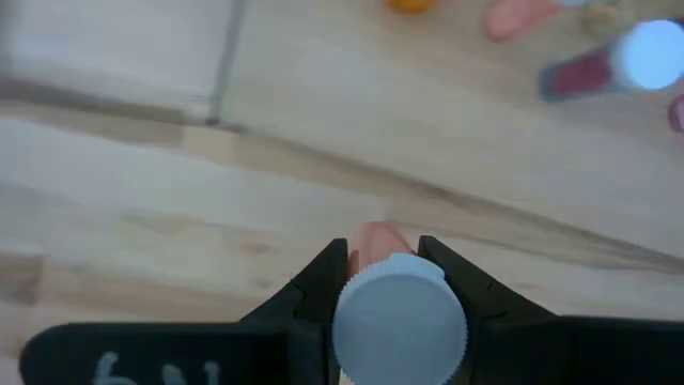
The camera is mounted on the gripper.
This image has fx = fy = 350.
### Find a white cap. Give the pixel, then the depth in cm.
(x=401, y=322), 6.7 centimeters

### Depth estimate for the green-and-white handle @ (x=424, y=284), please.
No green-and-white handle visible.

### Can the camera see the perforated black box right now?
No.

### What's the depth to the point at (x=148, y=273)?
24.6 centimeters.

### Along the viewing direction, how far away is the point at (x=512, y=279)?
26.4 centimeters.

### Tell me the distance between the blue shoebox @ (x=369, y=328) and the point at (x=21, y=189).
Not in view.

